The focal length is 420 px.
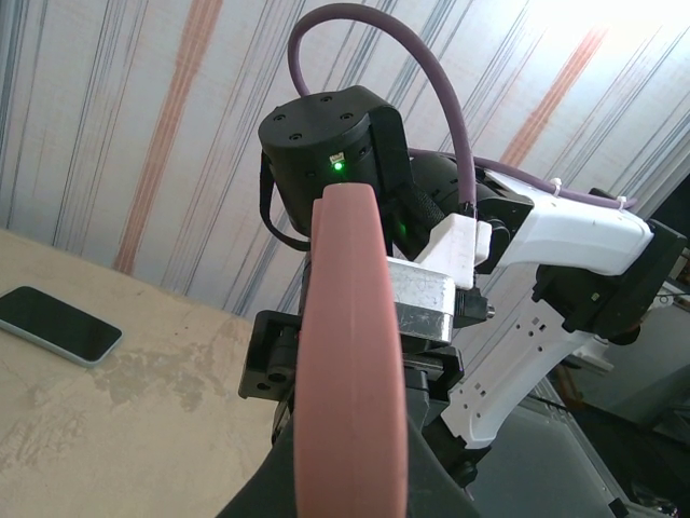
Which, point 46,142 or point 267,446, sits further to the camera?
point 46,142

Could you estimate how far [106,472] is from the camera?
428 millimetres

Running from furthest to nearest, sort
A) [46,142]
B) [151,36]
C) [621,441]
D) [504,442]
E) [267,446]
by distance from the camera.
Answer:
[621,441] → [504,442] → [46,142] → [151,36] → [267,446]

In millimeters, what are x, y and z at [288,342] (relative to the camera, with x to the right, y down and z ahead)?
(-23, 38, 186)

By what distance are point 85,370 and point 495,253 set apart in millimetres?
497

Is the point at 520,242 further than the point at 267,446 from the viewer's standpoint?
No

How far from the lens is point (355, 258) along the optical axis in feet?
0.250

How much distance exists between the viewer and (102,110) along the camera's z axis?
63.4 cm

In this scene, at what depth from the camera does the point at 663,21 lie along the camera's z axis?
62.5 centimetres

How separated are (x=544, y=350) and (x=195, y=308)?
0.527m

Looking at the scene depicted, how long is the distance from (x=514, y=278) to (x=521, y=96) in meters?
0.329

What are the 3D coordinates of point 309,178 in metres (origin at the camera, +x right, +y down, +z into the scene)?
(-0.015, -0.038, 0.205)

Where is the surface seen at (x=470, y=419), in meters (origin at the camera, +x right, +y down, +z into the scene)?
(0.155, 0.194, 0.498)

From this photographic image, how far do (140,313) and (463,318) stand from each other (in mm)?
600

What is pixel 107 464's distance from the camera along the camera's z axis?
43.5cm

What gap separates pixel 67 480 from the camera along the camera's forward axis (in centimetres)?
40.6

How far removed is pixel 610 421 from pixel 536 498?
275.8 centimetres

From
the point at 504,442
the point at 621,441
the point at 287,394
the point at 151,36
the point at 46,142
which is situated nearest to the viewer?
the point at 287,394

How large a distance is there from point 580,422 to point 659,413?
29.39 inches

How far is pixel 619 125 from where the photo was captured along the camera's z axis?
0.692 meters

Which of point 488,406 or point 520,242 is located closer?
point 520,242

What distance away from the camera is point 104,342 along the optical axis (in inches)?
21.52

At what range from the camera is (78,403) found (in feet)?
1.555
